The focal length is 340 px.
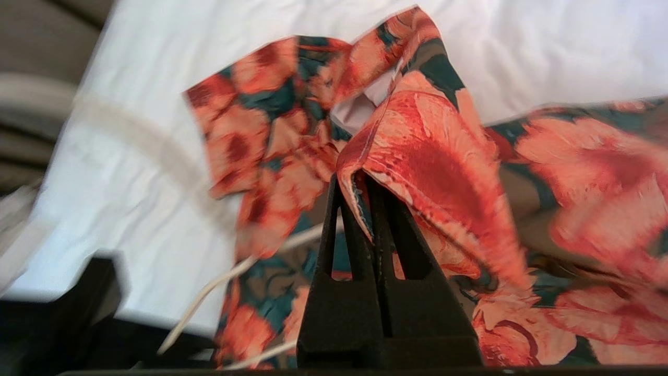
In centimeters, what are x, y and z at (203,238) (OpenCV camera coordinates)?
(-16.6, 6.0, 42.2)

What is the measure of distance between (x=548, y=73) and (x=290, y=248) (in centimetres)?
32.5

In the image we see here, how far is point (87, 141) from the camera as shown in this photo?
1.607ft

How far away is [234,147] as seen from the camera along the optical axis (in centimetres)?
42.5

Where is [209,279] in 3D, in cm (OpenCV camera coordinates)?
(-15.5, 10.8, 41.0)

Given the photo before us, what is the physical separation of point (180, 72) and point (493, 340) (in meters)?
0.500

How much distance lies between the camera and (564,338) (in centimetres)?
27.6

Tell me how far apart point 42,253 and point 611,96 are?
71.5 centimetres

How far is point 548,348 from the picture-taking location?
277 millimetres

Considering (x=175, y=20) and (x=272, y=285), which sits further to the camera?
(x=175, y=20)

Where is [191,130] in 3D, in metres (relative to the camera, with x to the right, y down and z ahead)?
(-0.196, -0.083, 0.455)

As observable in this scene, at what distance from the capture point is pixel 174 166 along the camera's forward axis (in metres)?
0.453

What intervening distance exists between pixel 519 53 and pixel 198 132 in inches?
15.55

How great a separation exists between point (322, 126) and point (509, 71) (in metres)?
0.205

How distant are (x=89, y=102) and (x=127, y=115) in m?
0.075

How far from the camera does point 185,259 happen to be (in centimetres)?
42.3

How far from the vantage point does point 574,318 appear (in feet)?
0.911

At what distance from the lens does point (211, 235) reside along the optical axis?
0.420 metres

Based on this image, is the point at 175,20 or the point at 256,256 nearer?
the point at 256,256

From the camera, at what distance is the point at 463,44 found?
0.362 metres
